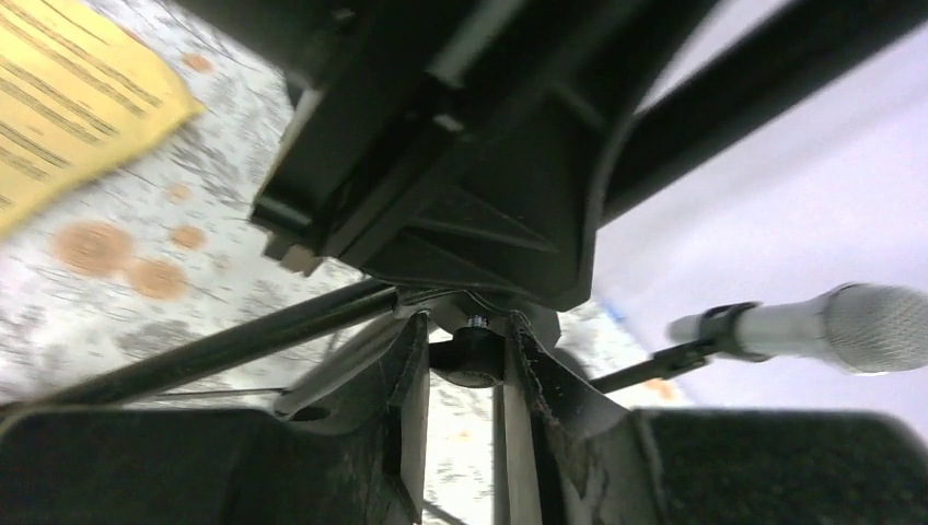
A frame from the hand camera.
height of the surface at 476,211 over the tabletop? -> It's 28.3 cm up.
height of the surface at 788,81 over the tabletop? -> Its height is 33.5 cm.
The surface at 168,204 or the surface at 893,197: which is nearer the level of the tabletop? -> The surface at 168,204 is lower.
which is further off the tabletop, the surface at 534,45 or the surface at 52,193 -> It's the surface at 534,45.
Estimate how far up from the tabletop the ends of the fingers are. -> The tips are 23.4 cm up.
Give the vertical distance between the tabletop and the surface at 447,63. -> It's 31.1 cm up.
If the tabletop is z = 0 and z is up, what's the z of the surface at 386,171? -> It's 28.9 cm up.
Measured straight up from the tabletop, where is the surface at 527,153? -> It's 30.1 cm up.
